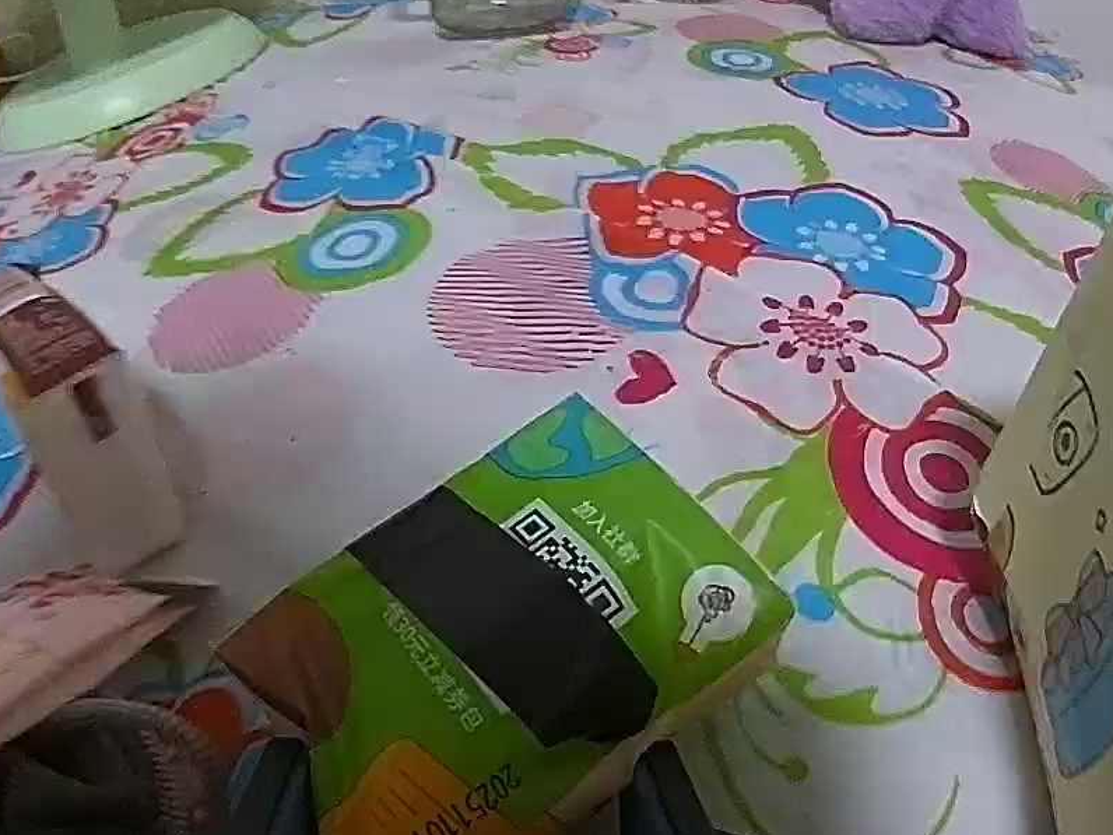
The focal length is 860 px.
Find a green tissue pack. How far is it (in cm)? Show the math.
Pixel: (520, 653)
Edge pixels: (315, 788), (710, 519)
Size in pixels = √((710 - 315)² + (788 - 519)²) = 478 px
True size ≈ 6.5 cm
Depth = focal length × true size / size in pixels = 860 × 6.5 / 478 = 11.7 cm
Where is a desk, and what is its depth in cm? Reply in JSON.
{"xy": [478, 374], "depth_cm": 20.4}
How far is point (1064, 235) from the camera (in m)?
0.224
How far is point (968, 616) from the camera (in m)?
0.144
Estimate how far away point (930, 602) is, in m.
0.147
